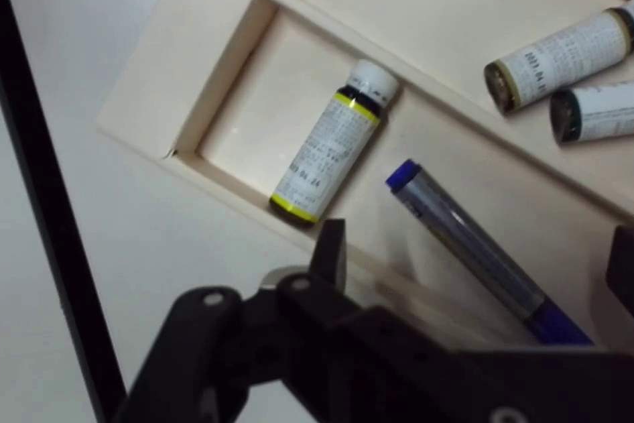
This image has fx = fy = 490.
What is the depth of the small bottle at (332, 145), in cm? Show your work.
Physical size ≈ 7.7 cm
Opposite edges: (289, 218), (381, 67)
Size in pixels = √((381 − 289)² + (218 − 67)²) = 177 px
Depth = focal length × physical size ÷ size in pixels = 490 × 7.7 ÷ 177 = 21.3 cm
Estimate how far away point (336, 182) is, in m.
0.217
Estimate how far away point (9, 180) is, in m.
0.239
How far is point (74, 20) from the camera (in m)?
0.235
